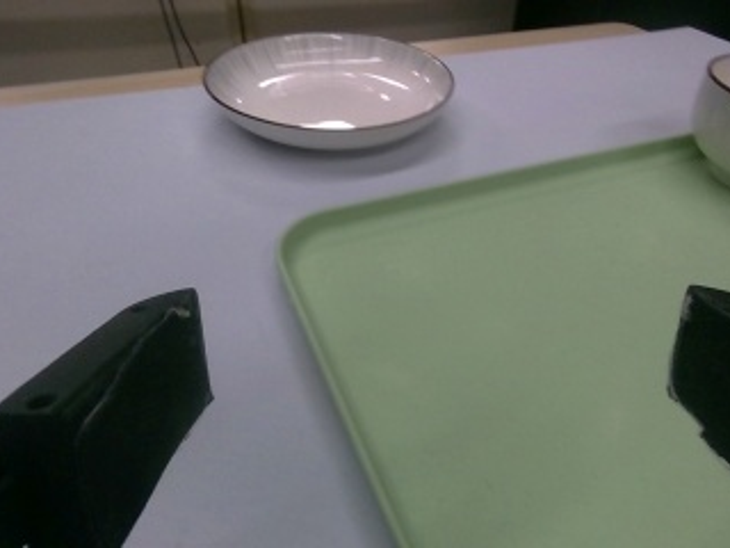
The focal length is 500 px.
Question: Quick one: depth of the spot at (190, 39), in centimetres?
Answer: 136.5 cm

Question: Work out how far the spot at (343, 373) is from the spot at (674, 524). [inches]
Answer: 5.2 in

